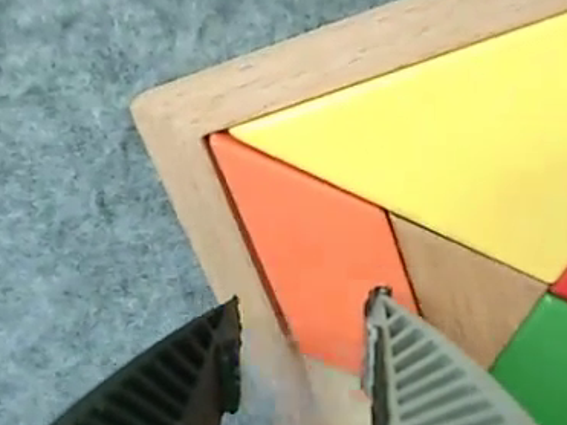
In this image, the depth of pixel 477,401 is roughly 0.096 meters.
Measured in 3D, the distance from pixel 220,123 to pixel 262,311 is 0.040 meters.
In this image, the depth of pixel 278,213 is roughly 0.129 meters.
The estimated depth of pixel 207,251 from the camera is 0.133 meters.
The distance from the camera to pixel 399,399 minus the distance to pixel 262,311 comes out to -0.039 meters.
